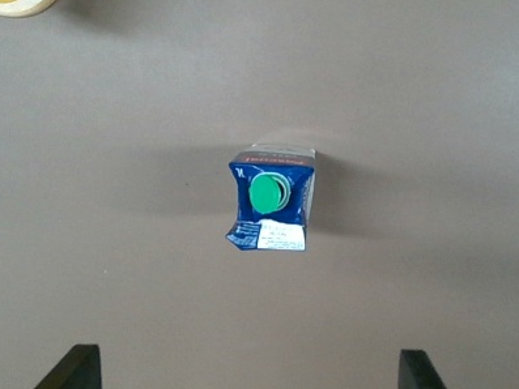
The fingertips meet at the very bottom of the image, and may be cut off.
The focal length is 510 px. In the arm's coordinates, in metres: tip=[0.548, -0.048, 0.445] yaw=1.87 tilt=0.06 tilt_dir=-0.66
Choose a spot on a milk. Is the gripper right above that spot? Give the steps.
Milk: at (272, 200)
Spot straight below the gripper: (285, 224)
Offset right in the picture ≈ -0.009 m
Offset up in the picture ≈ 0.021 m
Picture right, in the arm's axes = (cos(yaw), sin(yaw)) = (cos(1.87), sin(1.87)) = (-0.295, 0.956)
Picture up, in the arm's axes = (-sin(yaw), cos(yaw)) = (-0.956, -0.295)
Move = offset right × picture right + offset up × picture up = -0.009 × (-0.295, 0.956) + 0.021 × (-0.956, -0.295) = (-0.017, -0.015) m
Target = tip + move = (0.548, -0.048) + (-0.017, -0.015) = (0.531, -0.063) m
Distance to move = √((-0.017)² + (-0.015)²) = 0.023 m
Lined up (within 0.02 m)? 0.023 ≥ 0.02, so no
